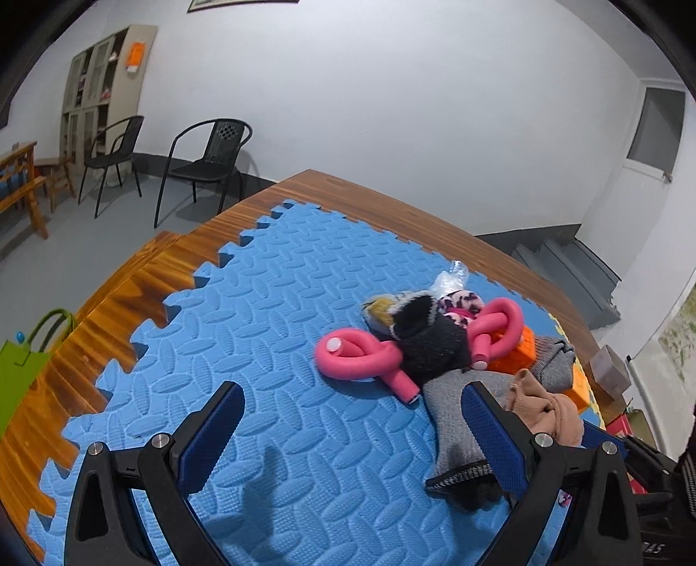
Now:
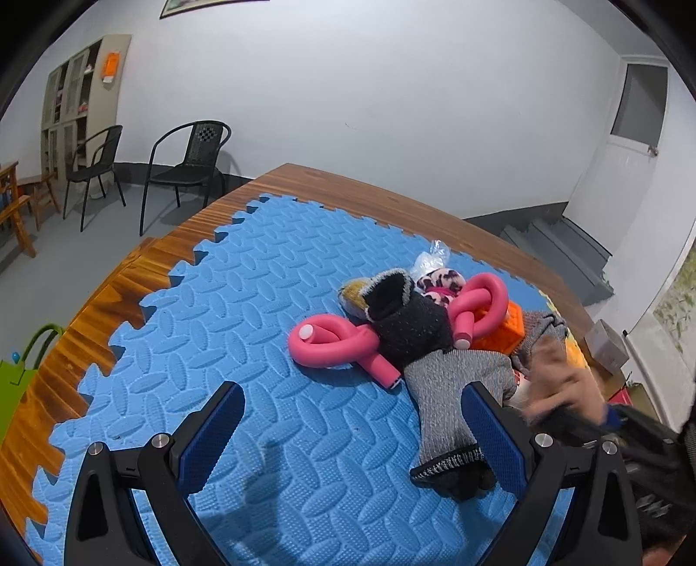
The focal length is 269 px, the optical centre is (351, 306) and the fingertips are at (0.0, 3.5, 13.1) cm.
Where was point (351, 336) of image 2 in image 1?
[376, 352]
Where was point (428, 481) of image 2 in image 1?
[440, 492]
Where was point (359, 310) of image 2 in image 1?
[384, 326]
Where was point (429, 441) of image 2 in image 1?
[447, 454]
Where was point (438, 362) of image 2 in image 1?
[457, 381]
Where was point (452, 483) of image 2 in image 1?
[462, 495]
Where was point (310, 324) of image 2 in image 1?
[338, 337]
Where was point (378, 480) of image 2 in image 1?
[394, 489]
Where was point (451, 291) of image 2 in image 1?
[470, 313]
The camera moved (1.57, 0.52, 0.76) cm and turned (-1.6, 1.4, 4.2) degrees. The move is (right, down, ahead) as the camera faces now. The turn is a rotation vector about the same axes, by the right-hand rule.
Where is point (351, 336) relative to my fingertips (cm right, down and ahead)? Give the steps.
In image 1: (376, 352)
Lens distortion: small
Without the rotation = (376, 352) rotated by (1.6, -1.4, -4.2) degrees = (372, 343)
Parallax in x = 372 − 351 = 21 px
Pixels from centre = 372 − 351 = 21 px
Depth = (focal length × move right − pixels from centre × move ahead) / parallax = (269 × 1.57 − 21 × 0.76) / 21 = (422.33 − 15.96) / 21 = 406.37 / 21 = 19.4 cm
Right of the camera = (x − centre x) × depth / focal length = (351 − 351) × 19.4 / 269 = 0.0 cm
Down from the camera = (y − centre y) × depth / focal length = (336 − 306) × 19.4 / 269 = 2.2 cm
Offset = (right, down, depth) − fingertips = (0.0, 2.2, 19.4) − (0.0, 3.5, 13.1) = (0.0, -1.3, 6.3) cm
Would the fingertips close on that exact spot? no
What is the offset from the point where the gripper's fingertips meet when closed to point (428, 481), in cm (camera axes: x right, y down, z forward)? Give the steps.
In image 1: (440, 492)
Lens distortion: too large to triangulate
Depth ≈ 13.3 cm
Right of the camera ≈ 4.6 cm
Down from the camera ≈ 10.6 cm
Offset = (right, down, depth) − fingertips = (4.6, 10.6, 13.3) − (0.0, 3.5, 13.1) = (4.6, 7.1, 0.2) cm
Would the fingertips close on that exact spot? no
